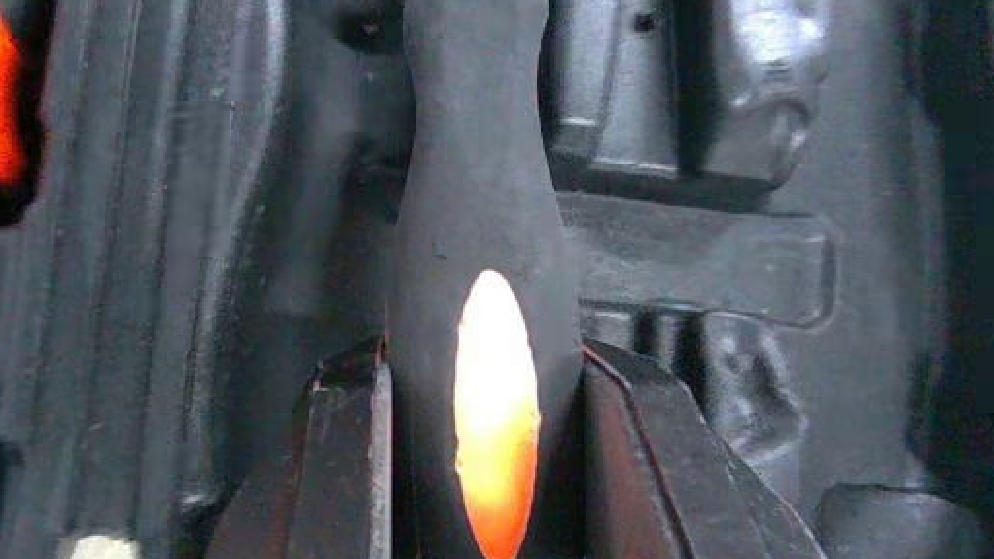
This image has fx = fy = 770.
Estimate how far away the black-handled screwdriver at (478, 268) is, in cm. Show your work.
True size: about 1.9 cm
Edges: (393, 268), (572, 268)
Apparent size = 572 - 393 = 179 px
Distance = focal length * true size / apparent size = 770 * 1.9 / 179 = 8.2 cm
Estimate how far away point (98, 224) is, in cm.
9.1
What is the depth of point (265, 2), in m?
0.099
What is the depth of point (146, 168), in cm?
9.3
